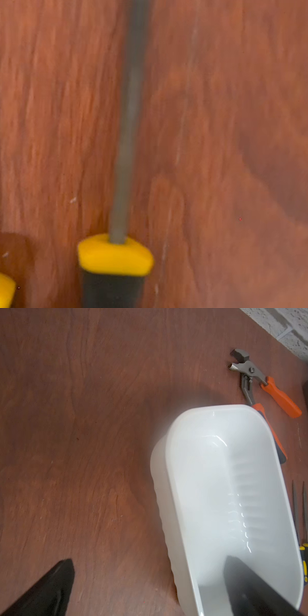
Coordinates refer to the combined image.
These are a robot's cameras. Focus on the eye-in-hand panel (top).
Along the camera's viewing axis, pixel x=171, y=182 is 10 centimetres out.
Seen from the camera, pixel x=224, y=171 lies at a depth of 10 centimetres.
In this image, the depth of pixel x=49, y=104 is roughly 9 centimetres.
